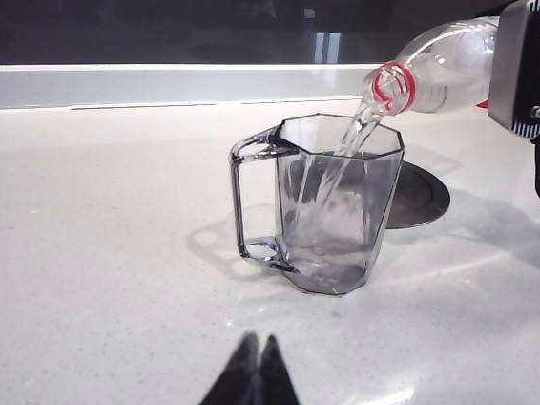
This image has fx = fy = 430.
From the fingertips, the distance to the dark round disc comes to 13.6 inches.
